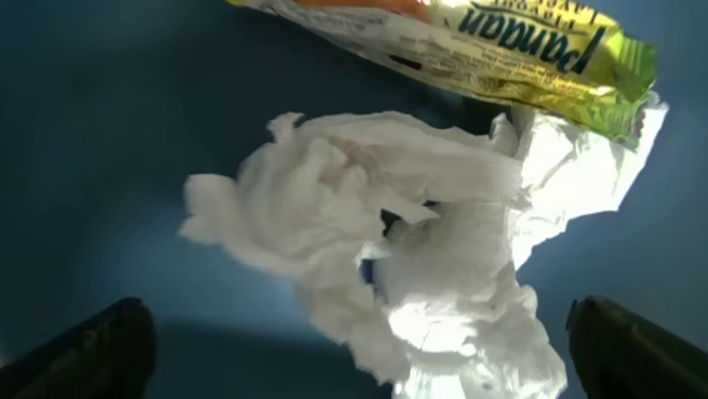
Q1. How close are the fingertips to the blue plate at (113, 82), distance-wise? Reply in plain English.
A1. That's about 9.4 cm.

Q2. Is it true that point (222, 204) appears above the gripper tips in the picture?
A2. Yes.

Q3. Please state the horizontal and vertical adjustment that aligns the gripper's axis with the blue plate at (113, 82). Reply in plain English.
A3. Shift 6.8 cm left and 3.1 cm up.

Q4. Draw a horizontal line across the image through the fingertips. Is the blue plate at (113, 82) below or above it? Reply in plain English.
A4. The blue plate at (113, 82) appears above the fingertips in the image.

